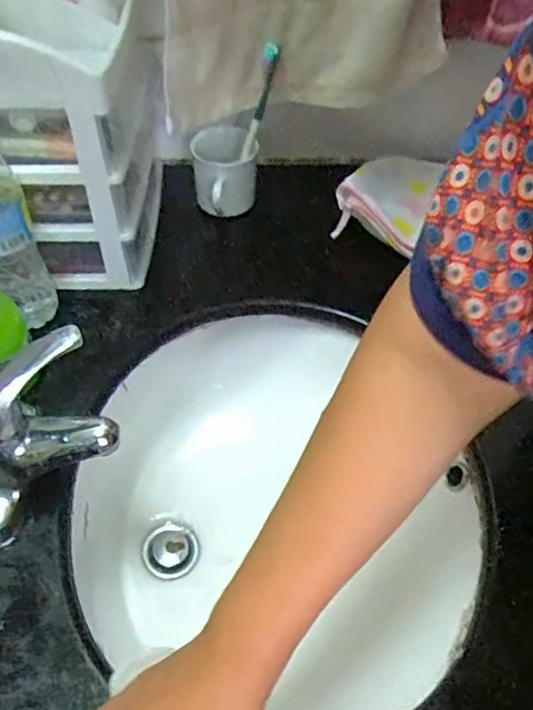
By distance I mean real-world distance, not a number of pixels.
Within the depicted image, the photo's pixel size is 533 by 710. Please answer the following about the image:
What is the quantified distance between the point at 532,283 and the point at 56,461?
1.206ft

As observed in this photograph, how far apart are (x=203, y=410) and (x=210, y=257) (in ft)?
0.693

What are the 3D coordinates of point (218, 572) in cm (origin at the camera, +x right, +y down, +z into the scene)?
(-5.3, 23.7, 64.3)

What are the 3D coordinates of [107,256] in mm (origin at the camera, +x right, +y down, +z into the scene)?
(-171, -105, 657)

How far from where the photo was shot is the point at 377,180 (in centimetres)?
72.9

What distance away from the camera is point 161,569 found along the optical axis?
0.634 m

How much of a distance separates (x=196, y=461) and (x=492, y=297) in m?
0.463

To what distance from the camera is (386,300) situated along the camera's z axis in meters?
0.372

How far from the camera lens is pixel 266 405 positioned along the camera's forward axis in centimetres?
71.8

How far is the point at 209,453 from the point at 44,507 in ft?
0.754

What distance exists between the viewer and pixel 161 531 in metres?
0.659

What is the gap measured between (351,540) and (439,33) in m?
0.470

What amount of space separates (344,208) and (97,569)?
480 millimetres

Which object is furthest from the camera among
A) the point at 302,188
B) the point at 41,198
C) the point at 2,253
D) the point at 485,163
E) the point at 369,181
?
the point at 302,188

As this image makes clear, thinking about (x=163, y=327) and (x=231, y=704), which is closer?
(x=231, y=704)

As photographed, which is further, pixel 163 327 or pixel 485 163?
pixel 163 327

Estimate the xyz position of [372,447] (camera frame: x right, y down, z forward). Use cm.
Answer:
(6.3, 5.5, 36.1)

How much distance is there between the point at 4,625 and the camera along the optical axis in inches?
17.25

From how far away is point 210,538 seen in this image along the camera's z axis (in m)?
0.667

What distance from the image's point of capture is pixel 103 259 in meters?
0.662

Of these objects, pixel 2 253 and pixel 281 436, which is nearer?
pixel 2 253

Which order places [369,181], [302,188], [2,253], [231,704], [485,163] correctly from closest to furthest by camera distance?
[485,163], [231,704], [2,253], [369,181], [302,188]

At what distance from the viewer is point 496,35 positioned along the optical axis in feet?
1.799
